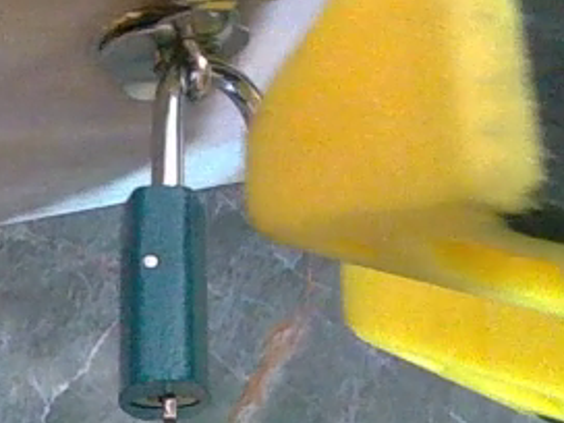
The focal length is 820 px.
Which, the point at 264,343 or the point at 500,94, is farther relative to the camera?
the point at 264,343

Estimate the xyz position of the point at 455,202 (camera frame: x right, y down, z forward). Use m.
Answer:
(0.012, -0.001, 0.059)

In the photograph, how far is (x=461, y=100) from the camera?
6.0 centimetres

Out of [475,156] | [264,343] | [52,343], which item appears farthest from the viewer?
[264,343]

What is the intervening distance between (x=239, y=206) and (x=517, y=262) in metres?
0.113

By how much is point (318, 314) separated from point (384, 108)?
0.109 m

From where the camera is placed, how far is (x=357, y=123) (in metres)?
0.071

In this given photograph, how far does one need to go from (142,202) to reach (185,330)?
0.017 metres

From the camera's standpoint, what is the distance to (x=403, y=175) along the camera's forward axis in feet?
0.211

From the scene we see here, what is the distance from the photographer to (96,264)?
0.500 ft

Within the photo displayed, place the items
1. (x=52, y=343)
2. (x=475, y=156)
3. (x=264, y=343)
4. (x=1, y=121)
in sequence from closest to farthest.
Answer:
(x=475, y=156) < (x=1, y=121) < (x=52, y=343) < (x=264, y=343)

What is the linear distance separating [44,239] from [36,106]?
42 mm

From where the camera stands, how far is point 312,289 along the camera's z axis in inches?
6.87

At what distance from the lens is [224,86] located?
0.370 ft

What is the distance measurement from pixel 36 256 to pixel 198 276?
0.063m

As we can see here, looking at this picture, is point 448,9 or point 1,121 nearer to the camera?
point 448,9

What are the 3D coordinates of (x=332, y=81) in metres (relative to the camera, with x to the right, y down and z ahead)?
(0.004, -0.012, 0.075)

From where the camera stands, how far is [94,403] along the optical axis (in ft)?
0.454

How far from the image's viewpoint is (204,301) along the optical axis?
9.5 cm

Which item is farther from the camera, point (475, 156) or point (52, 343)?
point (52, 343)

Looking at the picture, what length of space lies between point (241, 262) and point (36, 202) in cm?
4.6

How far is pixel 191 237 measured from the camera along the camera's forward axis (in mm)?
97

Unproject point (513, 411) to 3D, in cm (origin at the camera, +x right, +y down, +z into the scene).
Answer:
(4.9, 4.3, 18.4)
